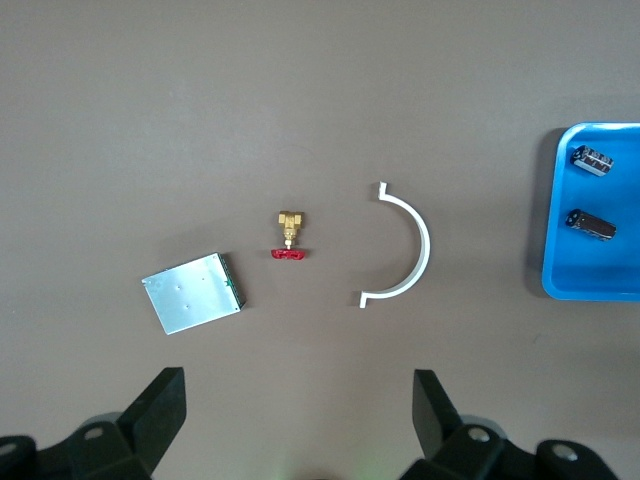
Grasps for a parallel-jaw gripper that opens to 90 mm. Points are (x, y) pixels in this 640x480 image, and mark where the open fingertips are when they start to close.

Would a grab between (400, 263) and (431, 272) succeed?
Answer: Yes

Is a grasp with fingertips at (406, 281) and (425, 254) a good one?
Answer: No

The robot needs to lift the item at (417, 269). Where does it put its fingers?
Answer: [[412, 251], [432, 254]]

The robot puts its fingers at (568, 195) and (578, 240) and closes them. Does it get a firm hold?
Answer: No

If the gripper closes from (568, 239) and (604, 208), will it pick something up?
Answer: Yes

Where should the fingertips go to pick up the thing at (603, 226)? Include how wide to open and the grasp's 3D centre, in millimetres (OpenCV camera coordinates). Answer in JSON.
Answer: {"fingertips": [[577, 237], [593, 210]], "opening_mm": 47, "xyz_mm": [401, -31, 588]}

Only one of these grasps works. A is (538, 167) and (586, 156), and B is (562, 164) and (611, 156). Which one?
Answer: B

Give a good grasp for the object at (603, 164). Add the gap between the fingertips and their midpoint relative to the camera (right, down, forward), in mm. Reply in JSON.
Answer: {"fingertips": [[576, 176], [596, 147]], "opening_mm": 49, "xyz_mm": [393, -123, 574]}

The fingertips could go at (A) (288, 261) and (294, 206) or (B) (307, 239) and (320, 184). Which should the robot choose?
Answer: A

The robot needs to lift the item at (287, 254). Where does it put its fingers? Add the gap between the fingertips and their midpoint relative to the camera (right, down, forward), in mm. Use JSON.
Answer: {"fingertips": [[278, 233], [304, 234]], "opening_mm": 40, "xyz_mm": [-49, -16, 605]}

